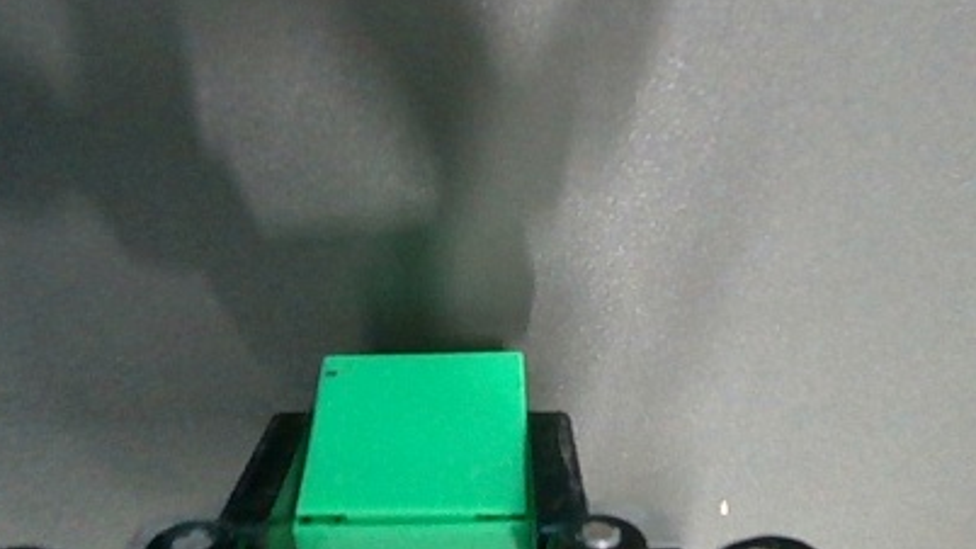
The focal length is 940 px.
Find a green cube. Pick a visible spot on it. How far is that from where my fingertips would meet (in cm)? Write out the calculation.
Where the fingertips would meet: at (421, 507), depth ~ 16.4 cm
Green cube: at (416, 494), depth ~ 13.1 cm
Forward = object depth - fingertip depth = 13.1 - 16.4 = -3.3 cm
Right of the fingertips ~ 0.1 cm
Down from the fingertips ~ -1.4 cm
Straight-line distance = sqrt(forward**2 + right**2 + down**2) = sqrt((-3.3)**2 + 0.1**2 + (-1.4)**2) = 3.6 cm
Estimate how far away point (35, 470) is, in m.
0.18
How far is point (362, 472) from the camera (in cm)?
13.5
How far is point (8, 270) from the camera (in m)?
0.16
